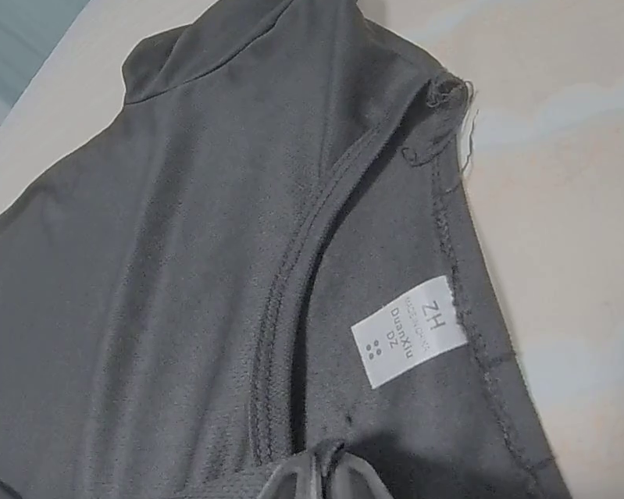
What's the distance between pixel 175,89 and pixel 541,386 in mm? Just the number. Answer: 262
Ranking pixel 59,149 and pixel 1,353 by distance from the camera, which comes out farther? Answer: pixel 59,149
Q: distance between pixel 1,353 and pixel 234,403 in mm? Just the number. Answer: 230
